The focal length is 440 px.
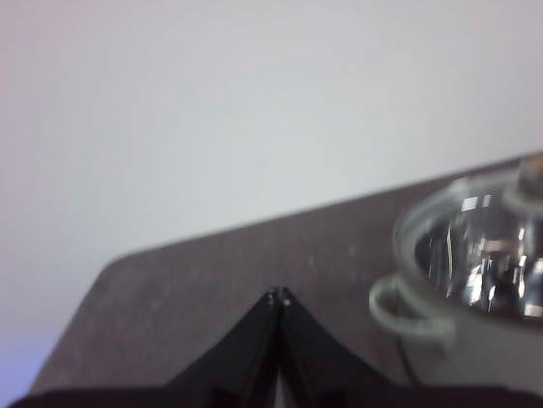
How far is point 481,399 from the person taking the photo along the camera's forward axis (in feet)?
0.18

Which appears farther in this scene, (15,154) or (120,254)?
(120,254)

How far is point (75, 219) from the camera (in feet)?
2.65

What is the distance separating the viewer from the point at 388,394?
0.183 ft

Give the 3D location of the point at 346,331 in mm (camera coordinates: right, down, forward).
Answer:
(86, 148, 504)

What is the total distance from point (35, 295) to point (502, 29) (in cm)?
95.9

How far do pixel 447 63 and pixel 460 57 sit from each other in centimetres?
2.3

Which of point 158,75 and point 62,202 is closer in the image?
point 158,75

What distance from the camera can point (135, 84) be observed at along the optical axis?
73.7cm

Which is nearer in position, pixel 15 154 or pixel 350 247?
pixel 350 247

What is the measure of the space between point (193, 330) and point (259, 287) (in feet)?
0.37

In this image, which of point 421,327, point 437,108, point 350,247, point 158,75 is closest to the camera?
point 421,327

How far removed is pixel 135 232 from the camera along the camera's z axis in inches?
32.62

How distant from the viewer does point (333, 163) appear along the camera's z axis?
32.35 inches

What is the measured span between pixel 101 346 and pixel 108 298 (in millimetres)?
128

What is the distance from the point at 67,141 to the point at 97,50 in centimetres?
16.2

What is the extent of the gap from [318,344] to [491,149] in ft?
2.80

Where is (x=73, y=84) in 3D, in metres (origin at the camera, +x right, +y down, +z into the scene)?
(-0.323, -0.194, 0.729)

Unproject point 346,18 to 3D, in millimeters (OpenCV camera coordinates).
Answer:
(122, -299, 720)

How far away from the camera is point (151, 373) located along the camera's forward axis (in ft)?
1.71

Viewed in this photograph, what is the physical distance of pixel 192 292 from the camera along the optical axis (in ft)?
2.21

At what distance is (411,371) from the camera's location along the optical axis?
426mm

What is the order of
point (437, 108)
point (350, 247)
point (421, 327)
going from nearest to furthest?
point (421, 327), point (350, 247), point (437, 108)
